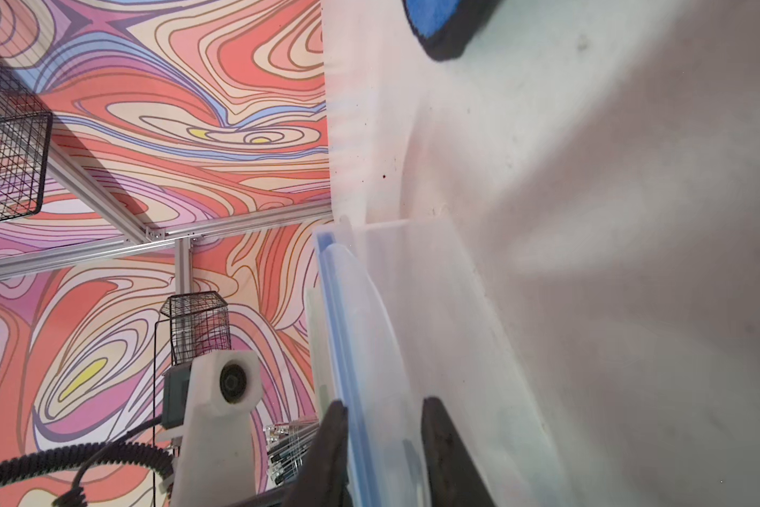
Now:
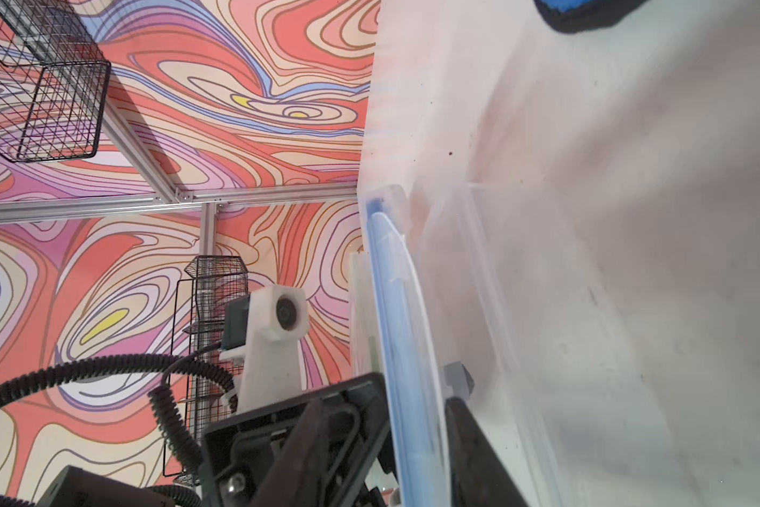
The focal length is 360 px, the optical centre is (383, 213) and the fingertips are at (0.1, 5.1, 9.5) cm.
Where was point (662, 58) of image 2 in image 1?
[512, 87]
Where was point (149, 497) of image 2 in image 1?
out of view
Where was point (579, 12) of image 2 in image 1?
[436, 40]
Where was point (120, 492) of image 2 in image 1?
out of view
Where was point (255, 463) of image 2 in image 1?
out of view
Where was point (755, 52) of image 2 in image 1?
[574, 84]
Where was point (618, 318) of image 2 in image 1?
[517, 362]
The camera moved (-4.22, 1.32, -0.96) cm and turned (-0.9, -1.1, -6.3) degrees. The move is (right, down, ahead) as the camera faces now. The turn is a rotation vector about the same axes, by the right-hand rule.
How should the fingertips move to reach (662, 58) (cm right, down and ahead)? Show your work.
Match in image 1: (512, 87)
Lens distortion: small
Without the rotation = (512, 87) rotated by (0.9, 1.1, 6.3) degrees = (534, 95)
Parallax in x = 534 - 662 = -128 px
Pixels from centre = 534 - 383 = 151 px
Depth = (focal length * move right - pixels from centre * move ahead) / parallax = (360 * (-4.22) - 151 * (-0.96)) / (-128) = (-1519.2 - (-144.96)) / (-128) = -1374.24 / (-128) = 10.7 cm
Right of the camera: about 8.3 cm
Down from the camera: about -4.4 cm
Offset = (right, down, depth) - fingertips = (8.3, -4.4, 10.7) - (0.1, 5.1, 9.5) = (8.2, -9.5, 1.2) cm
Between the fingers? no
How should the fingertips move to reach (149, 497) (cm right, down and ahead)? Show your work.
Match in image 1: out of view, so can't triangulate
Estimated depth: about 19.3 cm
Right of the camera: about -12.5 cm
Down from the camera: about 14.2 cm
Offset = (right, down, depth) - fingertips = (-12.5, 14.2, 19.3) - (0.1, 5.1, 9.5) = (-12.6, 9.1, 9.8) cm
Between the fingers? no
